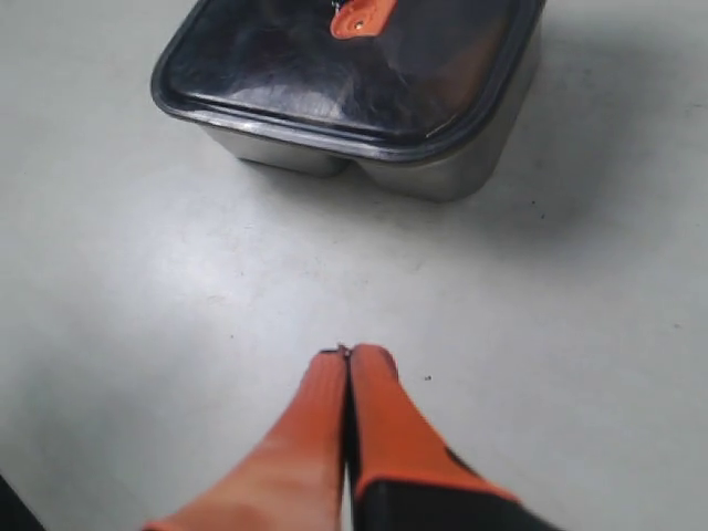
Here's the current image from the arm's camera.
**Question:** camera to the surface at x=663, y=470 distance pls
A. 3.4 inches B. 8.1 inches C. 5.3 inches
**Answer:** B

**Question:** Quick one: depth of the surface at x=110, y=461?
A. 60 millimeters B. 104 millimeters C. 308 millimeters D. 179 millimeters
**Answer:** C

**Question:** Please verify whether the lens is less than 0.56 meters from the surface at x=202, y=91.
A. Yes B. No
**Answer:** A

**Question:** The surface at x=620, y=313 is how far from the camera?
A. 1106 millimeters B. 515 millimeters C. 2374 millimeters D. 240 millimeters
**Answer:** D

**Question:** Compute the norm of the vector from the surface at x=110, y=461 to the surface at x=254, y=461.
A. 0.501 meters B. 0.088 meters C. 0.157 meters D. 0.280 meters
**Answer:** D

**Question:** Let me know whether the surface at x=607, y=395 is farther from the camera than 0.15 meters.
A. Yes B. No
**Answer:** A

